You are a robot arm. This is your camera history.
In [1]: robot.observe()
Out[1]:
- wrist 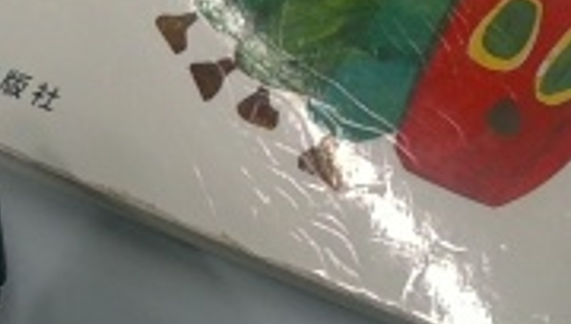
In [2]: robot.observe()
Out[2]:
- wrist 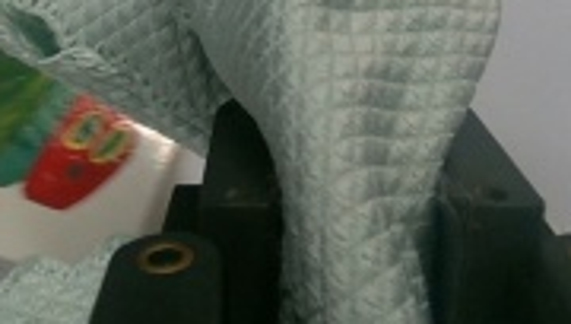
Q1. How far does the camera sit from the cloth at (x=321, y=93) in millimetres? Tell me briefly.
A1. Approximately 80 mm.

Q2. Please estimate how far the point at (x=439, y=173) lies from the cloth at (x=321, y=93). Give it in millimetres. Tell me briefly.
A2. Best guess: 17 mm.

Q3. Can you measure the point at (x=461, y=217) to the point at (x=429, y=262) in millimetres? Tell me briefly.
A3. It comes to 9 mm.

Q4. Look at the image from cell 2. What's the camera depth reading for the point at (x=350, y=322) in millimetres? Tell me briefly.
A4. It's 74 mm away.

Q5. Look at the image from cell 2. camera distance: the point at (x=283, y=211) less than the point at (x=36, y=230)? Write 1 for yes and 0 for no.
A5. 1

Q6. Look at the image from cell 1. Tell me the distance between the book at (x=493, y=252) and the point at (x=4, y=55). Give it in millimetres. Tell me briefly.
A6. That's roughly 69 mm.

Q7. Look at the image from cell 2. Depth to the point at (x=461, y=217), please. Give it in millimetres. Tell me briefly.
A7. The depth is 72 mm.

